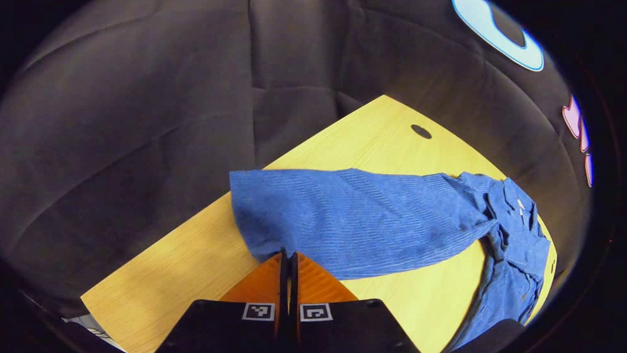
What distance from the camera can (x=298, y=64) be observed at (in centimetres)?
45.1

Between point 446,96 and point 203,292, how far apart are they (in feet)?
1.99

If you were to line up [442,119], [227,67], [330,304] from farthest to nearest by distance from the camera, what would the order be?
1. [442,119]
2. [227,67]
3. [330,304]

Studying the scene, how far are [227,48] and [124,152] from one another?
32.0 centimetres

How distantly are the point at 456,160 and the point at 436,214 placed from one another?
22.5 centimetres

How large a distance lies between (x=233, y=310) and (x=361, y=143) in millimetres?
295

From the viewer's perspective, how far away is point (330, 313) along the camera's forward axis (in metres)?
0.06

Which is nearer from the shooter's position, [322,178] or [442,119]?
[322,178]

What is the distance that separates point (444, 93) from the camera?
393mm

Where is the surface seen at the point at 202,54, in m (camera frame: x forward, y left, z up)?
(0.282, 0.202, 0.276)

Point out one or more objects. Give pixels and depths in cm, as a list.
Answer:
- table [186,257]: 13.3 cm

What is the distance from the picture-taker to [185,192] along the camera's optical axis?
0.45m

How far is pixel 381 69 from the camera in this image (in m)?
0.45

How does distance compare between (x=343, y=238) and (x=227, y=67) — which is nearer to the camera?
(x=343, y=238)

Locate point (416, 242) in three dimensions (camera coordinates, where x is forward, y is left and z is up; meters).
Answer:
(0.188, -0.114, -0.077)

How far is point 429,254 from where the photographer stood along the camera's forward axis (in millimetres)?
177

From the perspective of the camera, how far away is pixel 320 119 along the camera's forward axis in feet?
2.06

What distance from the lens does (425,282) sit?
0.530ft
